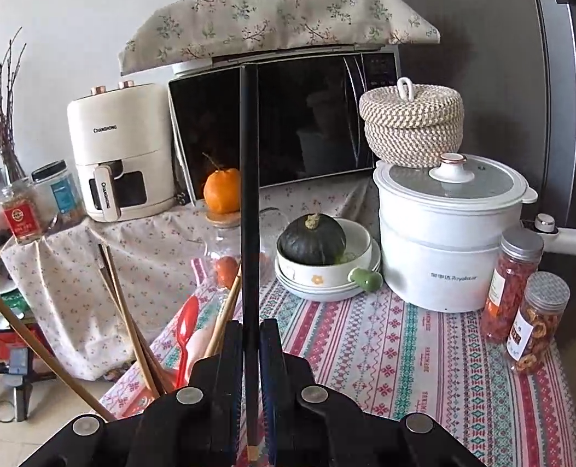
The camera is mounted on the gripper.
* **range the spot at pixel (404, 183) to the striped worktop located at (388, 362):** 0.233 meters.
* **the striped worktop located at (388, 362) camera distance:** 0.385 meters.
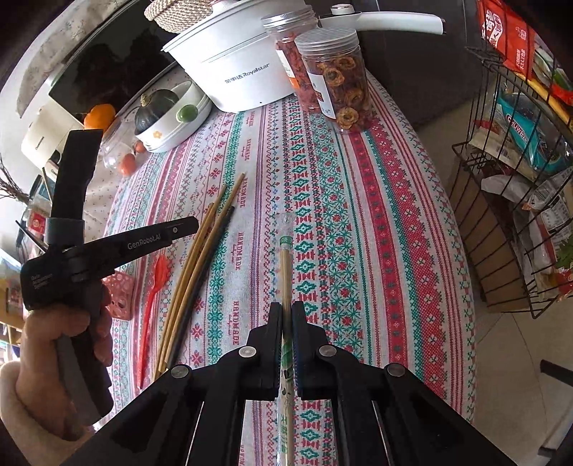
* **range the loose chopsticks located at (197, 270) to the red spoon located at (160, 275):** 0.066 meters.
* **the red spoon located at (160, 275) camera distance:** 0.238 meters.
